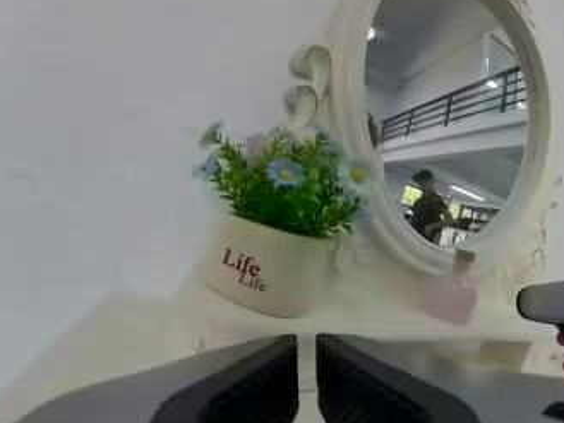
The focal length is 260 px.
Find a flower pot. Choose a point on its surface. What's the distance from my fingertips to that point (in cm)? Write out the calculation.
Where the fingertips would meet: at (330, 327), depth ≈ 11.0 cm
Flower pot: at (270, 273), depth ≈ 22.0 cm
Forward = object depth - fingertip depth = 22.0 - 11.0 = 11.0 cm
Right of the fingertips ≈ -4.5 cm
Down from the fingertips ≈ 0.3 cm
Total distance = sqrt(forward^2 + right^2 + down^2) = sqrt(11.0^2 + (-4.5)^2 + 0.3^2) = 11.9 cm
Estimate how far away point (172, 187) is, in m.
0.340
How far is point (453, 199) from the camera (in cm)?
41.9
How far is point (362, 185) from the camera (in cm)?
19.9
